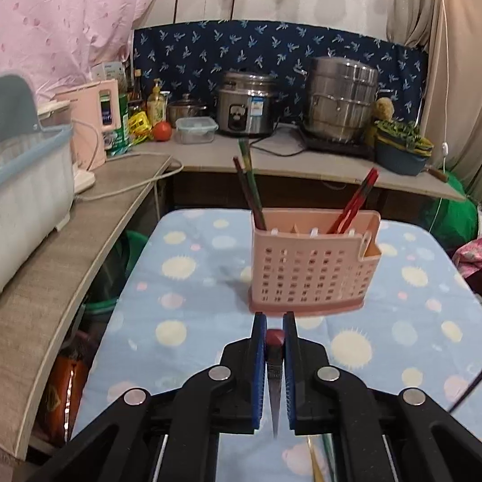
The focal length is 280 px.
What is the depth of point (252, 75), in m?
0.899
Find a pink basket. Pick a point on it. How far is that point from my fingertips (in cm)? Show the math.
Where the fingertips would meet: pixel (273, 319), depth ≈ 13.1 cm
Pink basket: pixel (302, 273), depth ≈ 36.7 cm
Ahead = object depth - fingertip depth = 36.7 - 13.1 = 23.6 cm
Right of the fingertips ≈ 3.7 cm
Down from the fingertips ≈ 0.0 cm
Total distance = √(ahead² + right² + down²) = √(23.6² + 3.7² + 0.0²) = 23.9 cm
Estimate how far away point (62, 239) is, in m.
0.391
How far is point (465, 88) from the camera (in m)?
0.958
